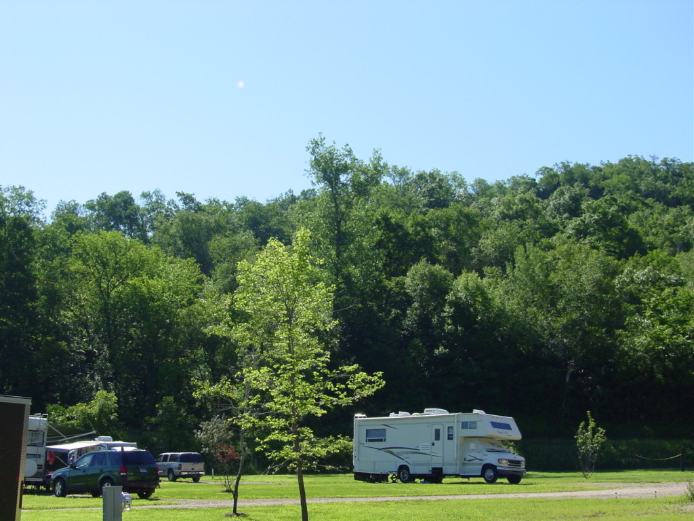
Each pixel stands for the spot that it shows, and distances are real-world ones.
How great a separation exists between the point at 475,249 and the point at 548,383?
22594 mm

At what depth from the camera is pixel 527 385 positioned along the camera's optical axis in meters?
54.8

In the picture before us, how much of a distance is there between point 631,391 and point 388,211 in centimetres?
2688

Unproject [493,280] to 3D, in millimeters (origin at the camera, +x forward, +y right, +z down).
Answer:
(61469, 12657, 1725)

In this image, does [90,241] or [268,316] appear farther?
[90,241]

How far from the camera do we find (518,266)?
56.9m

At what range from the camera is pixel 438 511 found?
55.5 ft

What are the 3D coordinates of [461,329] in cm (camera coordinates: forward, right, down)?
(5438, 871, 525)

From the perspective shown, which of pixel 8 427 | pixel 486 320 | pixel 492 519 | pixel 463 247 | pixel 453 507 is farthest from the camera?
pixel 463 247

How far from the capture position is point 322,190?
56.9m

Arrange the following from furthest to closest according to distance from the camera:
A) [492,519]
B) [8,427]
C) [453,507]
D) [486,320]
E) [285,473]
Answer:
1. [486,320]
2. [285,473]
3. [453,507]
4. [492,519]
5. [8,427]

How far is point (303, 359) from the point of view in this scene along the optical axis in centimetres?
1495

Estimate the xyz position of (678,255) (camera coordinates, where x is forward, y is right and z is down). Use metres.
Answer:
(66.75, 31.07, -0.48)

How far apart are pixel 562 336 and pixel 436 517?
39.9 metres

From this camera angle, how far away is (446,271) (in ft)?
193

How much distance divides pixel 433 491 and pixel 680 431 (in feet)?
112

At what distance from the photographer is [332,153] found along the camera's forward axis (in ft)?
186

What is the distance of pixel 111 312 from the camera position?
180 feet

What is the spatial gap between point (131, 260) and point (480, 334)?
28150 mm

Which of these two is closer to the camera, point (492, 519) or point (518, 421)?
point (492, 519)

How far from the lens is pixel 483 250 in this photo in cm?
7388

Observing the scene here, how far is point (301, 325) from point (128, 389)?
4217 centimetres

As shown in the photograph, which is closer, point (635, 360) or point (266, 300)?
point (266, 300)
